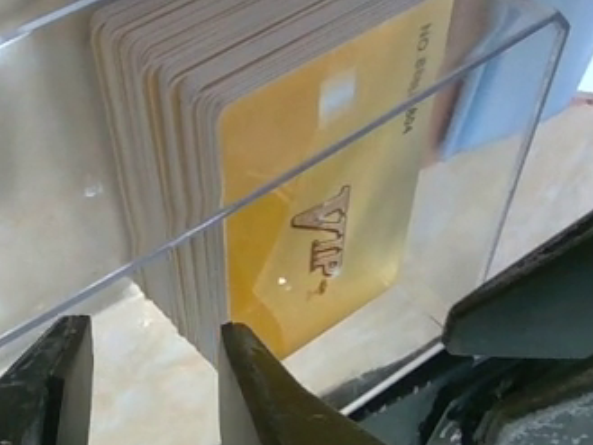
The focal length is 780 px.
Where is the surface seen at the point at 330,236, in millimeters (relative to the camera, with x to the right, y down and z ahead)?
(6, 3, 170)

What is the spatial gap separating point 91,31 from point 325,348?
7.96 inches

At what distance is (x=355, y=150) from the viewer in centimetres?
15.6

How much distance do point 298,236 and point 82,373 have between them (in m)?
0.056

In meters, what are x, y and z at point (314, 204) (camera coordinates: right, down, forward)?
(0.003, -0.004, 0.158)

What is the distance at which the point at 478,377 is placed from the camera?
46.1 cm

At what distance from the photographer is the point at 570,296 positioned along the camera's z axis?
0.177 metres

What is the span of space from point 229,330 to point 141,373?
11.4 centimetres

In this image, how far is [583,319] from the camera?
18.2 cm

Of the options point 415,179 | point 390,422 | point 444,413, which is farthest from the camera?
point 444,413

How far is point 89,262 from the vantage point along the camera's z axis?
19.1 cm

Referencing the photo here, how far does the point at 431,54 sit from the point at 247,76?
0.133 feet

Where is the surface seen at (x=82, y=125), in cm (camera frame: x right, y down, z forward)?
(-4.6, -2.1, 16.3)

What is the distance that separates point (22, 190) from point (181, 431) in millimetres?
146

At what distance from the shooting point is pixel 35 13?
14.0 centimetres

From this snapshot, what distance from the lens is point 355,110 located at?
0.148 metres

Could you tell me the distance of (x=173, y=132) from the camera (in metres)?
0.137

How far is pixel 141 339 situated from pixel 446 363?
247mm

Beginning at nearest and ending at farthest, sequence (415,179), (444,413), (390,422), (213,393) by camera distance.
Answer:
(415,179) < (213,393) < (390,422) < (444,413)

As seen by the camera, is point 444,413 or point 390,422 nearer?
point 390,422

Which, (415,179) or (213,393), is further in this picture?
(213,393)

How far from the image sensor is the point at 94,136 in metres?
0.168
